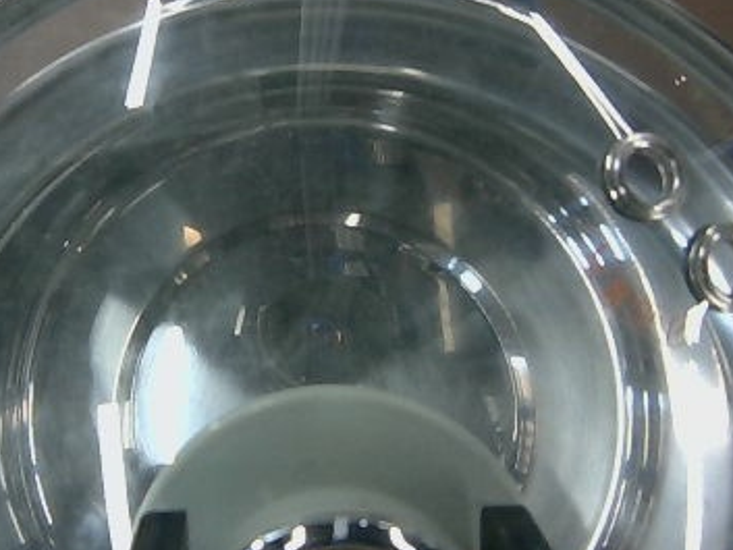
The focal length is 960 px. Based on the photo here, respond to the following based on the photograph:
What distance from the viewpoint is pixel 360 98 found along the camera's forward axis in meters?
0.257

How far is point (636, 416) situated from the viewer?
28.1cm

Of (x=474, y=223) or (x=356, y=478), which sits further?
(x=474, y=223)

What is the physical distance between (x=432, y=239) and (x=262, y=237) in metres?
0.052

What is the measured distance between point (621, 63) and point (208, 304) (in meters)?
0.144

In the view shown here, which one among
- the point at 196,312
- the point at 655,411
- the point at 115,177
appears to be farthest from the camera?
the point at 196,312

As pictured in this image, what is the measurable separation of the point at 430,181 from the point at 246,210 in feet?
0.185

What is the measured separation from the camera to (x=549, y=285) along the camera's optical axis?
0.953 feet

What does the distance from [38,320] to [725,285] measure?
0.180m

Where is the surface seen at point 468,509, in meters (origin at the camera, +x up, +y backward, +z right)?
(-0.038, -0.161, 0.016)

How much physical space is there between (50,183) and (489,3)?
11.6cm

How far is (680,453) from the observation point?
26.8 cm

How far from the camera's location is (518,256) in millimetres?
290

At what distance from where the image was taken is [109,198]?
0.258m

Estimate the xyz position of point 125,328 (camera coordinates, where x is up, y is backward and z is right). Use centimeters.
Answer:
(-1.7, -29.2, -7.4)

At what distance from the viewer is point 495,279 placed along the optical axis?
29.6 cm

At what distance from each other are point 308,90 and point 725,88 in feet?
0.333

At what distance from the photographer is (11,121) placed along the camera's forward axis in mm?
213

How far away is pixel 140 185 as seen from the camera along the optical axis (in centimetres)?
26.3

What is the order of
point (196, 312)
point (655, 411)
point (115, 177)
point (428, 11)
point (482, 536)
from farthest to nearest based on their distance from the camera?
point (196, 312)
point (655, 411)
point (115, 177)
point (428, 11)
point (482, 536)

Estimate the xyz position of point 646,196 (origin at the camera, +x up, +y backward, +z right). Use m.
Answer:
(0.020, -0.243, 0.068)

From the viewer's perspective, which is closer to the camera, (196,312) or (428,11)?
(428,11)

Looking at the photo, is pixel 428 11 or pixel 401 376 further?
pixel 401 376
